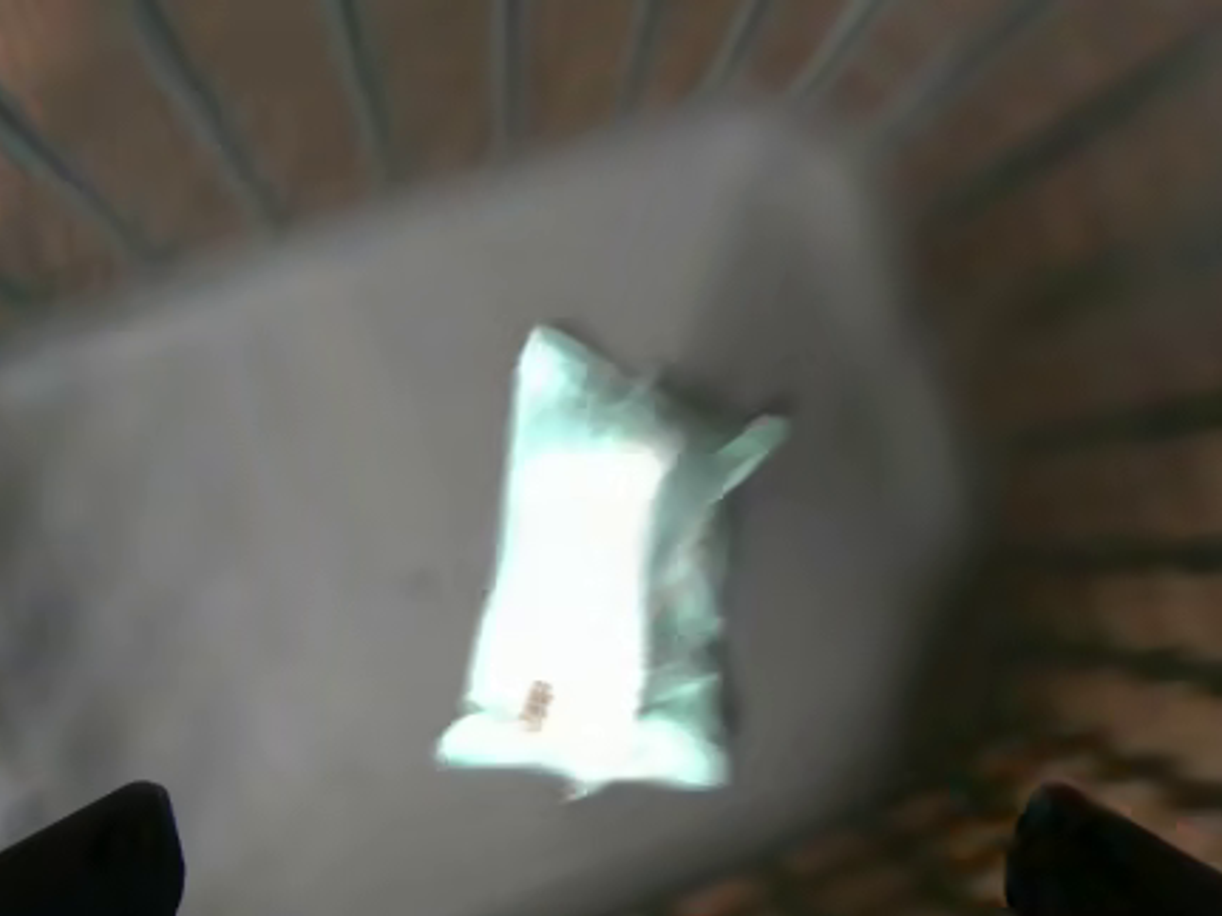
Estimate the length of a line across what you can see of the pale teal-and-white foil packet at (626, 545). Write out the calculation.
True span ≈ 13.9 cm
Edge pixels: (575, 798), (661, 376)
Span in the image = √((661 − 575)² + (798 − 376)²) = 431 px
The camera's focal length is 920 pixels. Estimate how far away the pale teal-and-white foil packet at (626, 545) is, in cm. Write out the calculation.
Distance = focal length × true span ÷ span in the image = 920 × 13.9 ÷ 431 = 29.7 cm
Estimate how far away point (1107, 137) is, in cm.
21.0
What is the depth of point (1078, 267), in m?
0.234
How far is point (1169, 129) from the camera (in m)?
0.194
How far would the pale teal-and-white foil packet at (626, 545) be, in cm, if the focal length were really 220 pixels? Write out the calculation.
Distance = focal length × true span ÷ span in the image = 220 × 13.9 ÷ 431 = 7.1 cm
